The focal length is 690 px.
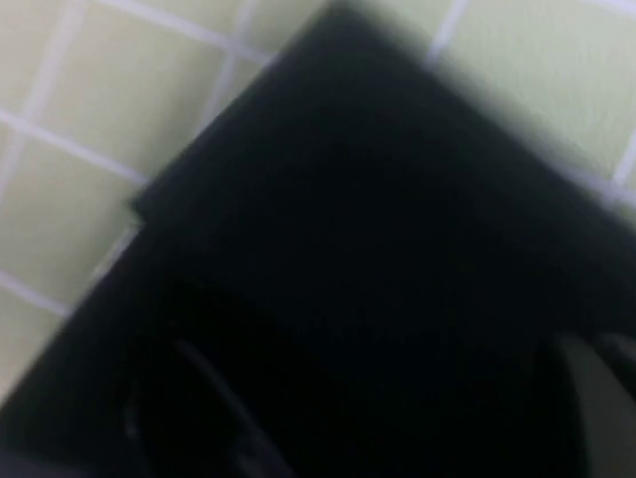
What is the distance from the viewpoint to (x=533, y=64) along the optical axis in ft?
0.562

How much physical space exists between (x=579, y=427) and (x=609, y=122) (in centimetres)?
9.7

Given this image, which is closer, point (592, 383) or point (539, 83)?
point (592, 383)

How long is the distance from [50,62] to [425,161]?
11.8 cm

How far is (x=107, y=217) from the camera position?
7.89 inches

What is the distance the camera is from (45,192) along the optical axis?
20.7cm

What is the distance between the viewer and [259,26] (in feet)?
0.633

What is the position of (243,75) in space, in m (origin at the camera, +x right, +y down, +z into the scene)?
(-0.020, -0.045, 0.192)

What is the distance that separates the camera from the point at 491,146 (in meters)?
0.168

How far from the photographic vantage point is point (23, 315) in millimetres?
205

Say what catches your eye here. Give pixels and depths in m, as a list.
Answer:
- green grid cloth (57, 48): 0.211 m

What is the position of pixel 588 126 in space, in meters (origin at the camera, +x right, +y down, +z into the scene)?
(0.064, -0.027, 0.165)

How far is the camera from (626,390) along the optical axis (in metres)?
0.094

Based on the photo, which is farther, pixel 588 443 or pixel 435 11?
pixel 435 11

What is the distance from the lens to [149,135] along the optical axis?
0.655 ft

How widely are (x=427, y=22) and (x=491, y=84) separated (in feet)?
0.077

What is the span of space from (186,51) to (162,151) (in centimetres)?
2.9

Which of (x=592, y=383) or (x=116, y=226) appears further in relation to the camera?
(x=116, y=226)
